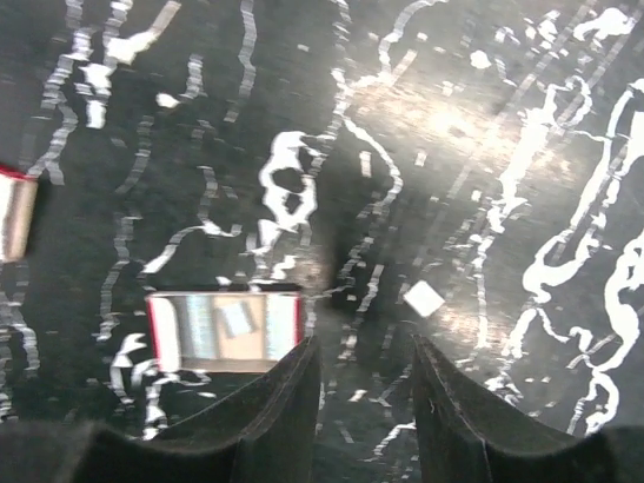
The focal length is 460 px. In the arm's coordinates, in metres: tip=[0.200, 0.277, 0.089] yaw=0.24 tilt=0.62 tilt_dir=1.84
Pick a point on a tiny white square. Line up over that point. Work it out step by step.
Tiny white square: at (425, 298)
Going straight down, the gripper lands at: (370, 290)
Offset right in the picture ≈ 0.026 m
Offset up in the picture ≈ -0.003 m
Picture right, in the arm's axes = (cos(yaw), sin(yaw)) = (cos(0.24), sin(0.24)) = (0.971, 0.238)
Picture up, in the arm's axes = (-sin(yaw), cos(yaw)) = (-0.238, 0.971)
Move = offset right · picture right + offset up · picture up = 0.026 · (0.971, 0.238) + (-0.003) · (-0.238, 0.971) = (0.026, 0.003) m
Target = tip + move = (0.200, 0.277) + (0.026, 0.003) = (0.226, 0.280) m
Distance to move = √(0.026² + 0.003²) = 0.026 m
Lined up already (within 0.02 m)? 0.026 ≥ 0.02, so no
